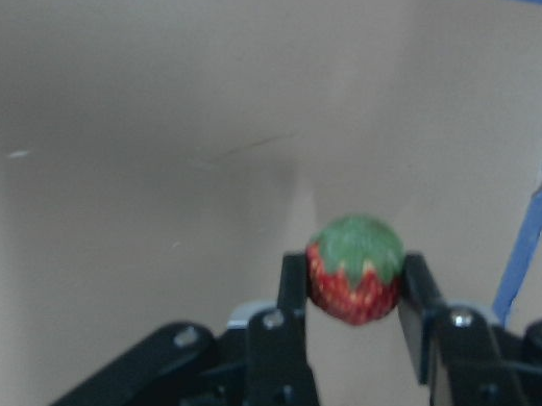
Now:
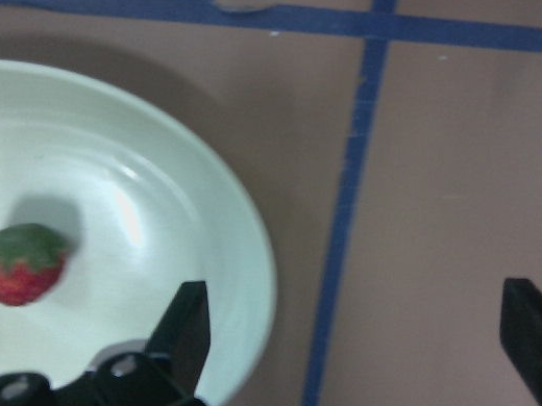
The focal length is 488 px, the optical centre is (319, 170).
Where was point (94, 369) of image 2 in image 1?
on the gripper
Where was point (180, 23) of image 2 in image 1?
out of view
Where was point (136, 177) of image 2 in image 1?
out of view
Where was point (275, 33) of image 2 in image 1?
out of view
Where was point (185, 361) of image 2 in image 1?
on the gripper
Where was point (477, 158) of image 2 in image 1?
[9, 98]
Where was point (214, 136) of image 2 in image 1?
out of view
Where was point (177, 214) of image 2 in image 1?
out of view
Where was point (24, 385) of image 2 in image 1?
on the gripper
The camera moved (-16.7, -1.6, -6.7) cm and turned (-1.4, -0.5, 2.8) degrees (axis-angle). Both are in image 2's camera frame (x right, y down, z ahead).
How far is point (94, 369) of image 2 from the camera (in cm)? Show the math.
In image 1: it moves with the camera, so can't triangulate
Depth by eye ≈ 9.8 cm
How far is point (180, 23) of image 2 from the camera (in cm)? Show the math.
In image 1: out of view, so can't triangulate
Depth by eye ≈ 18.0 cm
